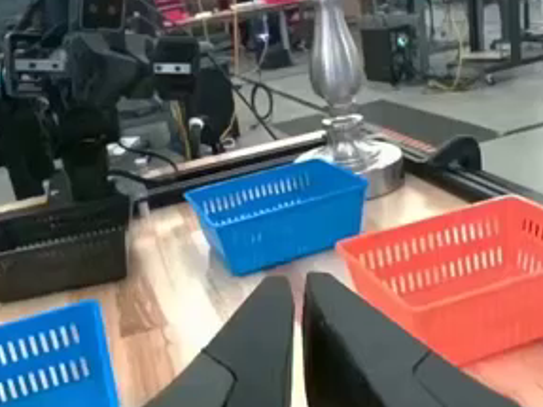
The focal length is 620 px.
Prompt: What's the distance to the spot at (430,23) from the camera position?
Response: roughly 470.3 centimetres

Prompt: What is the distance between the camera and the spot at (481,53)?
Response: roughly 465.6 centimetres

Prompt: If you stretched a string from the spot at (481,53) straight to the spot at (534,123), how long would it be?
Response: roughly 113.2 centimetres

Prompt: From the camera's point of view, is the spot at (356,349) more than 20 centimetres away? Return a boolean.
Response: false

